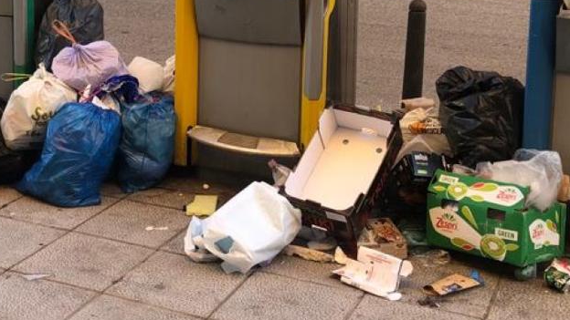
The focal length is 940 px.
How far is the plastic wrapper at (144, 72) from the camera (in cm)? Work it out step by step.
Edge pixels: (127, 70), (165, 70)
Real size ≈ 20.7 cm
Size in pixels = 165 - 127 = 38 px
Distance = focal length · real size / size in pixels = 940 · 20.7 / 38 = 512.1 cm
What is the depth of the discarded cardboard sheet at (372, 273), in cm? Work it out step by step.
Edge pixels: (334, 252), (406, 278)
Real size ≈ 30.2 cm
Size in pixels = √((406 - 334)² + (278 - 252)²) = 77 px
Distance = focal length · real size / size in pixels = 940 · 30.2 / 77 = 368.7 cm
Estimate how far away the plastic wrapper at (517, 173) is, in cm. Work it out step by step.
Edge pixels: (476, 175), (564, 175)
Real size ≈ 35.8 cm
Size in pixels = 564 - 476 = 88 px
Distance = focal length · real size / size in pixels = 940 · 35.8 / 88 = 382.4 cm
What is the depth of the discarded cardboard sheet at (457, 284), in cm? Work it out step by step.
Edge pixels: (424, 292), (480, 275)
Real size ≈ 22.4 cm
Size in pixels = √((480 - 424)² + (292 - 275)²) = 59 px
Distance = focal length · real size / size in pixels = 940 · 22.4 / 59 = 356.9 cm
